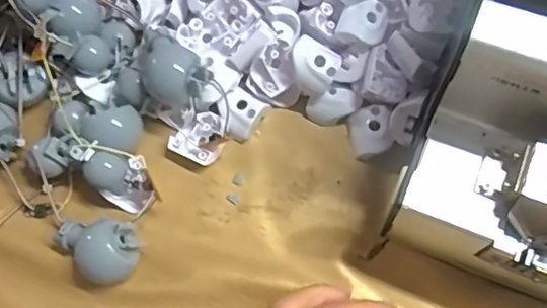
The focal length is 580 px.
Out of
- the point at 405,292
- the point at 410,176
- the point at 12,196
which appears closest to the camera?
the point at 410,176

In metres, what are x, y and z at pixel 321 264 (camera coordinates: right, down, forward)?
(0.029, 0.067, 0.349)

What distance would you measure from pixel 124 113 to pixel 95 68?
0.120ft

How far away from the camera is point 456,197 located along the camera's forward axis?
0.281 metres

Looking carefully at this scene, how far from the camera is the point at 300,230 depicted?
0.359 metres

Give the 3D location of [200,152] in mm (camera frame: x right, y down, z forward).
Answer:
(-47, -1, 371)

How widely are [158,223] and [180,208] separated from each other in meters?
0.017

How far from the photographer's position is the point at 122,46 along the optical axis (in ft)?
1.283

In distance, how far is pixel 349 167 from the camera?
0.373 metres

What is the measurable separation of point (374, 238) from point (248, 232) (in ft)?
0.254

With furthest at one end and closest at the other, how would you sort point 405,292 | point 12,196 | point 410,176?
point 12,196
point 405,292
point 410,176

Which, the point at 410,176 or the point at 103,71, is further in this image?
the point at 103,71

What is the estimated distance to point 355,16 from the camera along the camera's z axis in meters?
0.361

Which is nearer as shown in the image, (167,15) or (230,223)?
(230,223)

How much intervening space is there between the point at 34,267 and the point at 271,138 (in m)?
0.171

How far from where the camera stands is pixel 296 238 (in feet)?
1.170

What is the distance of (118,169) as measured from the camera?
0.352m

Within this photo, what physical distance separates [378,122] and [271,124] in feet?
0.232

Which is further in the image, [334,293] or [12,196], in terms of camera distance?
[12,196]

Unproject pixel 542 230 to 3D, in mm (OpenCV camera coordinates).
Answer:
(126, 36, 271)

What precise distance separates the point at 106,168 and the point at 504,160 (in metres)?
0.223

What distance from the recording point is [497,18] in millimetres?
240

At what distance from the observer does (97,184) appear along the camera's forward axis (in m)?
0.350
